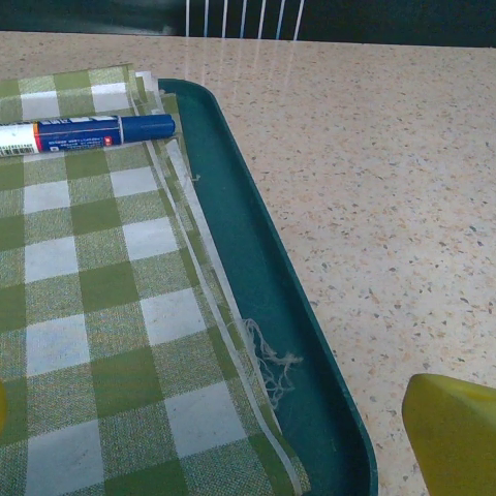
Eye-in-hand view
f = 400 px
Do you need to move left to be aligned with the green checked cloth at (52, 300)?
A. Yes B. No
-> A
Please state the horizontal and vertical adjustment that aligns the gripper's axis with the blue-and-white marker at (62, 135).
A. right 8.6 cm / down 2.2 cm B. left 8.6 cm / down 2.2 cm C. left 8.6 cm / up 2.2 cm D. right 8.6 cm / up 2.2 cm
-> C
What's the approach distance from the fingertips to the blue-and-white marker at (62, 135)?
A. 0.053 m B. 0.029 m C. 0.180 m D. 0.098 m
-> C
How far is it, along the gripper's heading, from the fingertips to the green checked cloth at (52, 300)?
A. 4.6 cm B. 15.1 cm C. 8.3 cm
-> C
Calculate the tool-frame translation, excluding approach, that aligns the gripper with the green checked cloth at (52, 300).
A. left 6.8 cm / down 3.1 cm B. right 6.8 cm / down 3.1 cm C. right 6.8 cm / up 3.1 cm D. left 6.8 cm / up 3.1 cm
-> A
